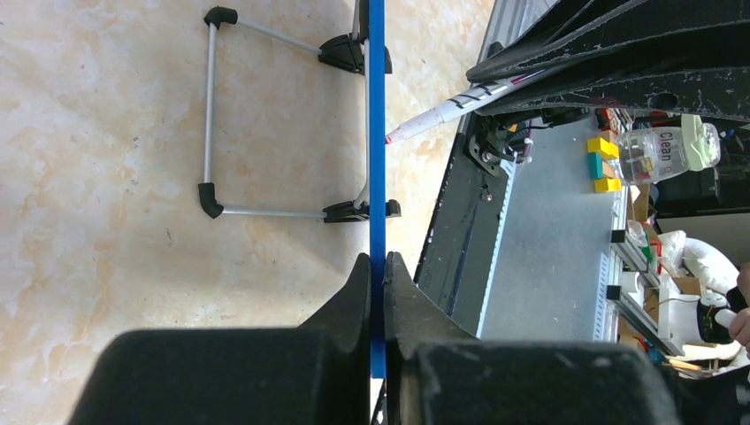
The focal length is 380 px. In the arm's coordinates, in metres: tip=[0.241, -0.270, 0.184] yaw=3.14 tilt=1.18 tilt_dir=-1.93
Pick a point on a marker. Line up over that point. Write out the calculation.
Marker: at (488, 92)
Where the gripper would land: (232, 270)
Gap right in the picture ≈ 0.051 m
Gap up in the picture ≈ 0.081 m
Picture right, in the arm's axes = (cos(yaw), sin(yaw)) = (cos(3.14), sin(3.14)) = (-1.000, 0.002)
Picture up, in the arm's axes = (-sin(yaw), cos(yaw)) = (-0.002, -1.000)
Move = gap right * picture right + gap up * picture up = 0.051 * (-1.000, 0.002) + 0.081 * (-0.002, -1.000) = (-0.051, -0.081) m
New position = tip + move = (0.241, -0.270) + (-0.051, -0.081) = (0.190, -0.351) m
Length of the move = sqrt((-0.051)^2 + (-0.081)^2) = 0.096 m
Lined up already (within 0.02 m)? 0.096 >= 0.02, so no
